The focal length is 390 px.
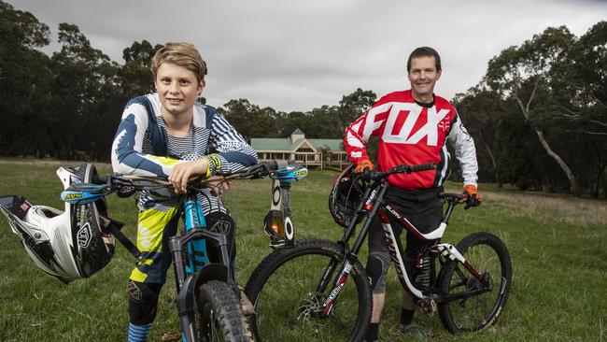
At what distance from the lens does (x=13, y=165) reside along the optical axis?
27.2m

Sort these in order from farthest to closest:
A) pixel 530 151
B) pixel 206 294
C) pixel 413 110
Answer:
pixel 530 151
pixel 413 110
pixel 206 294

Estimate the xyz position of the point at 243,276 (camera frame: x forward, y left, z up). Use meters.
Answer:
(5.80, 0.89, -1.56)

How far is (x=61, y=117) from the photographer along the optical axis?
54469 mm

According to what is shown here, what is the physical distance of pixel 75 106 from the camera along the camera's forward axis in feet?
180

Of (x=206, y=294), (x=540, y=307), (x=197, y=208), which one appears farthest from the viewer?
(x=540, y=307)

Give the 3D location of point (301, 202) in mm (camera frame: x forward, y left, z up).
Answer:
(17484, 104, -1396)

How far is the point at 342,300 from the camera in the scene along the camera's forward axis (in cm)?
327

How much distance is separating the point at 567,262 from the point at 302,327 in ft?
23.9

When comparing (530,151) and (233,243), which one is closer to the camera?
(233,243)

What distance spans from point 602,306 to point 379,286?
3.56 m

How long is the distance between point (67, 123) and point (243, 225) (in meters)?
56.3

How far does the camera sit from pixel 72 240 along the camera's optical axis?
228 cm

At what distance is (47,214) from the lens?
268 cm

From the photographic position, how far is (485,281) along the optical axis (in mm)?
4496

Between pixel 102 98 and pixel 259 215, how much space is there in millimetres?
52953

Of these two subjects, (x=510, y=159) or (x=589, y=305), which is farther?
(x=510, y=159)

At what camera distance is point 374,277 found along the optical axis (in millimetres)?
3803

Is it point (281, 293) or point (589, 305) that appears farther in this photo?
point (589, 305)

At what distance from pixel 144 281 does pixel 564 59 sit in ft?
134

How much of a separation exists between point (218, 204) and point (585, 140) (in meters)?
47.8

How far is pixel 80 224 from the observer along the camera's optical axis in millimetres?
2264

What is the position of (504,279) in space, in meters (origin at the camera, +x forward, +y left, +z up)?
(4.71, -2.42, -1.31)
